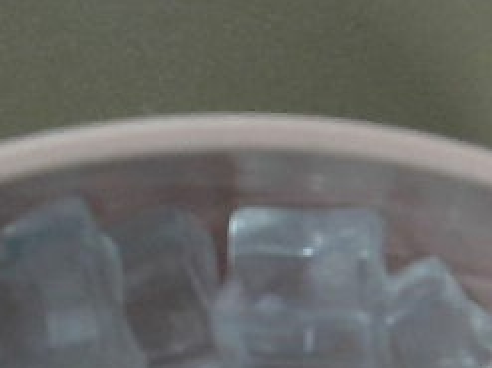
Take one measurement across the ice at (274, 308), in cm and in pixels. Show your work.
Actual size ≈ 2.4 cm
Edges: (214, 307), (383, 311)
Size in the image = √((383 - 214)² + (311 - 307)²) = 169 px
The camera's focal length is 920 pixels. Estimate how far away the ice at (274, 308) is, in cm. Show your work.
Depth = focal length · actual size / size in the image = 920 · 2.4 / 169 = 13.1 cm
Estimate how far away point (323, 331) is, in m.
0.130
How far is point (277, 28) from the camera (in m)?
0.187
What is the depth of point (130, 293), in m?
0.125
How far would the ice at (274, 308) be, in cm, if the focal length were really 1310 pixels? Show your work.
Depth = focal length · actual size / size in the image = 1310 · 2.4 / 169 = 18.6 cm
